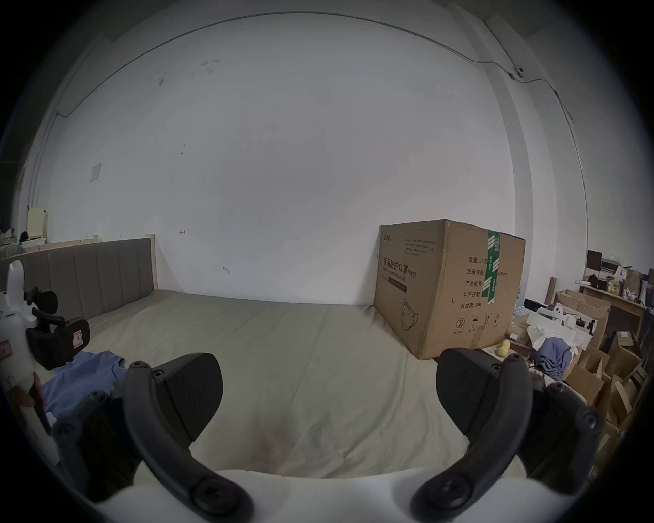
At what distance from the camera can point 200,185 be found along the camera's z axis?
0.991 metres

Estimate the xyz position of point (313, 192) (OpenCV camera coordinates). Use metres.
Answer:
(-0.075, -0.398, 1.070)

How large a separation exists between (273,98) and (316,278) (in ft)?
4.022

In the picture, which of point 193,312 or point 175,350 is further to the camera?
point 193,312

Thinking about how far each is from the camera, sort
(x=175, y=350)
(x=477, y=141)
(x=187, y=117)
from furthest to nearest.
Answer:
(x=477, y=141)
(x=187, y=117)
(x=175, y=350)

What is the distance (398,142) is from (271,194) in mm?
878

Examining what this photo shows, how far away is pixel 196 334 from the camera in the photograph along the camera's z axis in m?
0.611

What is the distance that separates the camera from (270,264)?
1104 millimetres

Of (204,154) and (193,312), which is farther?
(204,154)

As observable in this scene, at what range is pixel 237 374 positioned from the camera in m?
0.456

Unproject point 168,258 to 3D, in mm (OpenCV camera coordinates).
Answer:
(-1071, -22, 1028)

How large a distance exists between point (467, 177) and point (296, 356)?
158.9 centimetres

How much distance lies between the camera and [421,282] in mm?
658

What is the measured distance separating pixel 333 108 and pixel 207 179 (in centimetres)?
91.6

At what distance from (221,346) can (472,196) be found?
176.8 centimetres

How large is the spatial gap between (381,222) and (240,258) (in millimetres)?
871

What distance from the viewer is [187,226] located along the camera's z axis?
1019 millimetres

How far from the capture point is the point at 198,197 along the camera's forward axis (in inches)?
39.43

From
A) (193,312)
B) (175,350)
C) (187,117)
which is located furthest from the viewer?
(187,117)

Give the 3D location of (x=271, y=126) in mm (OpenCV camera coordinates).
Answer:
(-338, -838, 982)

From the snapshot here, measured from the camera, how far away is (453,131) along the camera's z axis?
41.64 inches

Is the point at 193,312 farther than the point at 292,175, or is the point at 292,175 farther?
the point at 292,175

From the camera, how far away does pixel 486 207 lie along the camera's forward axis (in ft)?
3.835
